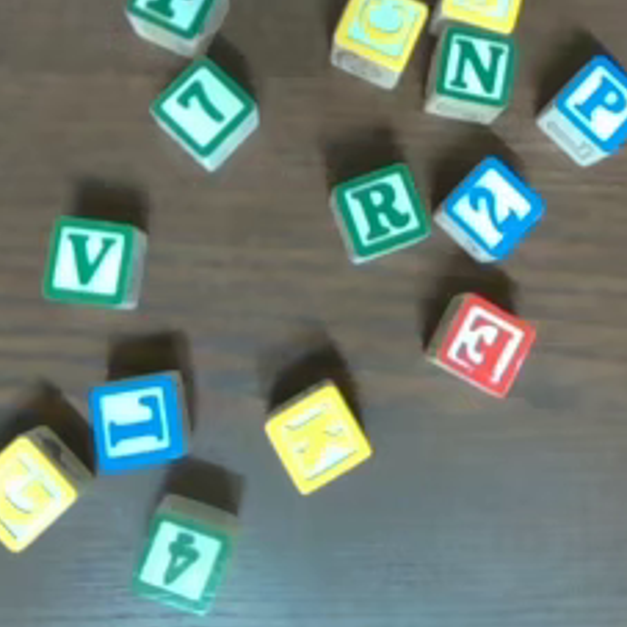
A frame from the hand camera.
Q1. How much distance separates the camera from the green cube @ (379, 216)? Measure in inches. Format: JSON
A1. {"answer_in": 13.5}

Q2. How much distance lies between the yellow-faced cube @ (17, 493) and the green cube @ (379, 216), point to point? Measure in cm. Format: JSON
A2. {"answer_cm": 16.4}

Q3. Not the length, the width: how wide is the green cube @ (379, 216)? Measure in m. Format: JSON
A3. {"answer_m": 0.032}

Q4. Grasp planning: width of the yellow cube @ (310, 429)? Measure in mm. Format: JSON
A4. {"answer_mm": 30}

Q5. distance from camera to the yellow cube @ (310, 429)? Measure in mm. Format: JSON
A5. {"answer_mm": 331}

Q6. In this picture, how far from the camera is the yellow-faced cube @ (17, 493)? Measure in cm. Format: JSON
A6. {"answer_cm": 31.8}

